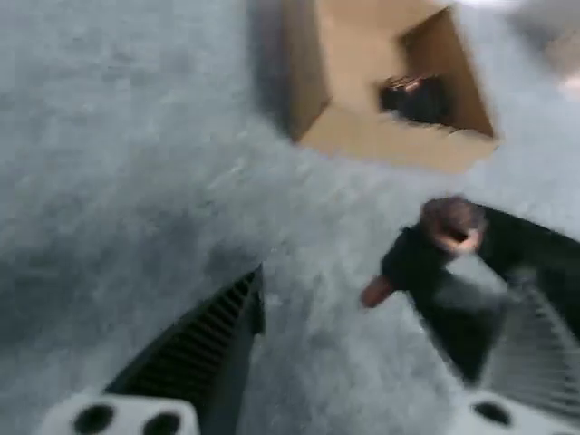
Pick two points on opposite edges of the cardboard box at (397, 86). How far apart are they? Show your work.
Actual size ~ 13.1 cm
Edge pixels: (291, 86), (478, 86)
Size in pixels = 478 - 291 = 187 px
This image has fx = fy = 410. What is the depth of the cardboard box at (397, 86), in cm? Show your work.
Distance = focal length * actual size / size in pixels = 410 * 13.1 / 187 = 28.7 cm
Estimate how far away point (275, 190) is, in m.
0.23
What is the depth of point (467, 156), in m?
0.27
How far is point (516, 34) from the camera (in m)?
0.41
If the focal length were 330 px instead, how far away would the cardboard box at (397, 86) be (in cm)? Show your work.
Distance = focal length * actual size / size in pixels = 330 * 13.1 / 187 = 23.1 cm
